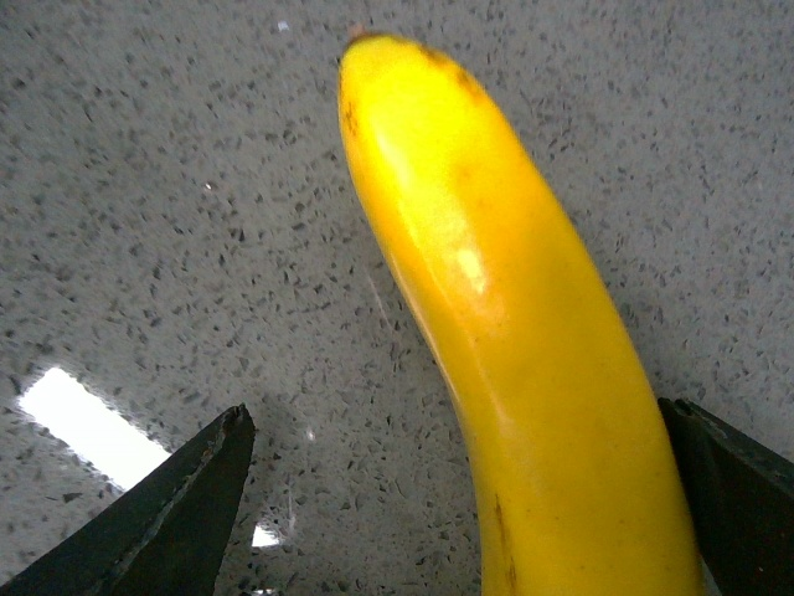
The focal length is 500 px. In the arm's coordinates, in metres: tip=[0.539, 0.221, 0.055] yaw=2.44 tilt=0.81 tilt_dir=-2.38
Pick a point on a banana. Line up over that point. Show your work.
Banana: pixel (496, 323)
Spot straight below the gripper: (419, 419)
Error right in the picture ≈ 0.007 m
Error up in the picture ≈ 0.015 m
Picture right, in the arm's axes = (cos(yaw), sin(yaw)) = (cos(2.44), sin(2.44)) = (-0.764, 0.645)
Picture up, in the arm's axes = (-sin(yaw), cos(yaw)) = (-0.645, -0.764)
Move = error right × picture right + error up × picture up = 0.007 × (-0.764, 0.645) + 0.015 × (-0.645, -0.764) = (-0.015, -0.007) m
Goal = tip + move = (0.539, 0.221) + (-0.015, -0.007) = (0.524, 0.214) m
Length of the move = √((-0.015)² + (-0.007)²) = 0.017 m
Already lined up (within 0.02 m)? 0.017 < 0.02, so yes
